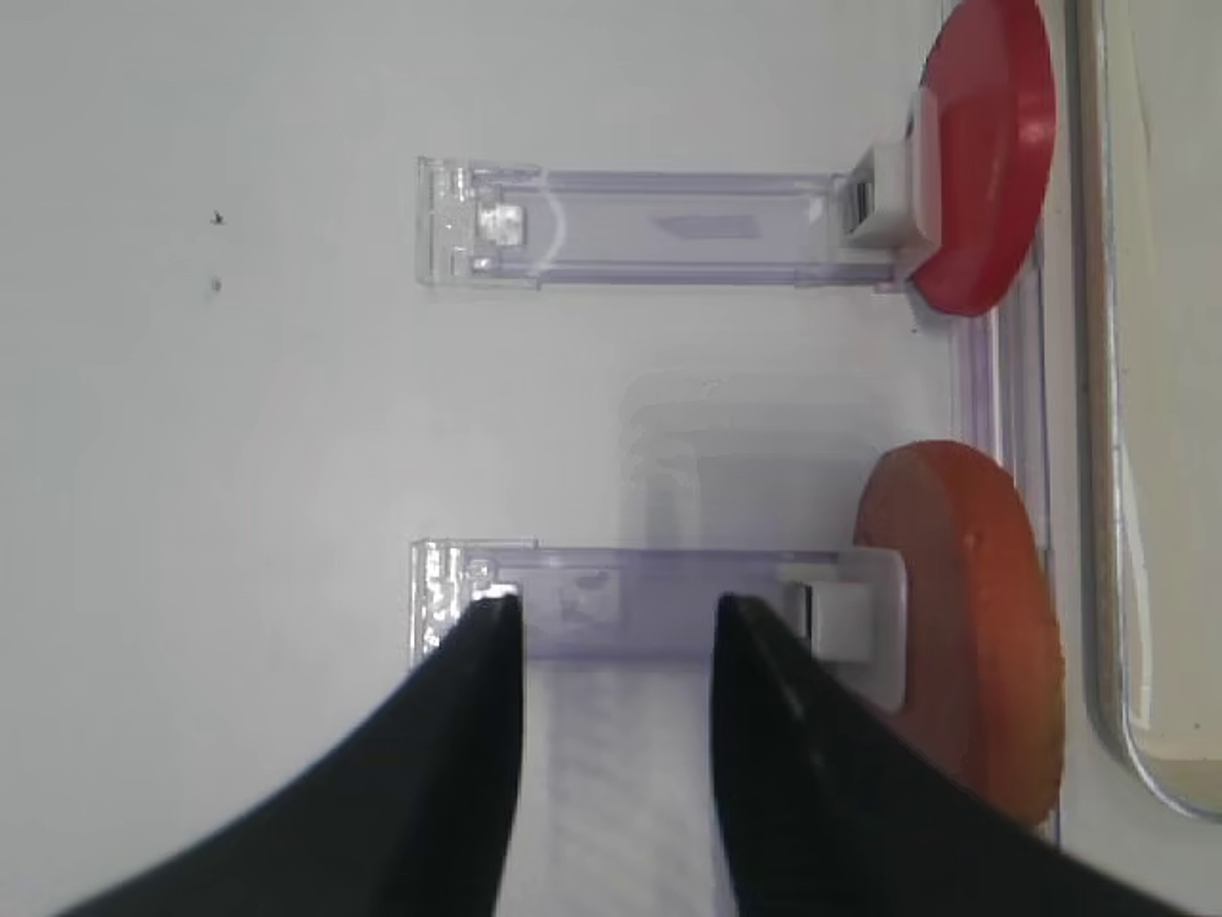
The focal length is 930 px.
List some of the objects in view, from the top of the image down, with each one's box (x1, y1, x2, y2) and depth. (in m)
- red disc: [913, 0, 1056, 315]; 0.228 m
- clear plastic tray: [1079, 0, 1222, 823]; 0.297 m
- clear plastic holder: [416, 90, 941, 287]; 0.257 m
- orange disc: [855, 441, 1064, 825]; 0.185 m
- clear plastic holder: [411, 541, 907, 711]; 0.278 m

